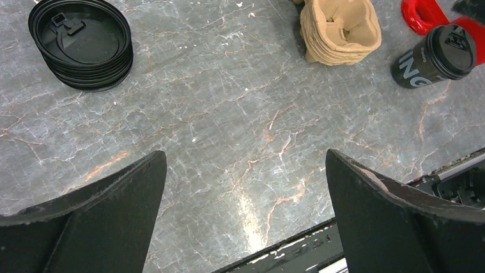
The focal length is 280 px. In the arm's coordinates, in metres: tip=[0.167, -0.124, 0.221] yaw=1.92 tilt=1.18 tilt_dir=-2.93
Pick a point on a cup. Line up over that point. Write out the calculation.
Cup: at (436, 57)
Where the gripper would land: (193, 182)
Error right in the picture ≈ 0.339 m
Error up in the picture ≈ 0.181 m
Picture right, in the arm's axes = (cos(yaw), sin(yaw)) = (cos(1.92), sin(1.92)) = (-0.342, 0.940)
Picture up, in the arm's axes = (-sin(yaw), cos(yaw)) = (-0.940, -0.342)
Move = error right * picture right + error up * picture up = 0.339 * (-0.342, 0.940) + 0.181 * (-0.940, -0.342) = (-0.286, 0.257) m
Goal = tip + move = (0.167, -0.124) + (-0.286, 0.257) = (-0.119, 0.133) m
Length of the move = sqrt((-0.286)^2 + 0.257^2) = 0.385 m
Lined up already (within 0.02 m)? 0.385 >= 0.02, so no
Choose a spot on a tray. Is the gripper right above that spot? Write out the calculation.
Tray: at (337, 22)
Where the gripper would land: (193, 182)
Error right in the picture ≈ 0.210 m
Error up in the picture ≈ 0.249 m
Picture right, in the arm's axes = (cos(yaw), sin(yaw)) = (cos(1.92), sin(1.92)) = (-0.342, 0.940)
Picture up, in the arm's axes = (-sin(yaw), cos(yaw)) = (-0.940, -0.342)
Move = error right * picture right + error up * picture up = 0.210 * (-0.342, 0.940) + 0.249 * (-0.940, -0.342) = (-0.306, 0.112) m
Goal = tip + move = (0.167, -0.124) + (-0.306, 0.112) = (-0.139, -0.012) m
Length of the move = sqrt((-0.306)^2 + 0.112^2) = 0.326 m
Lined up (within 0.02 m)? 0.326 >= 0.02, so no
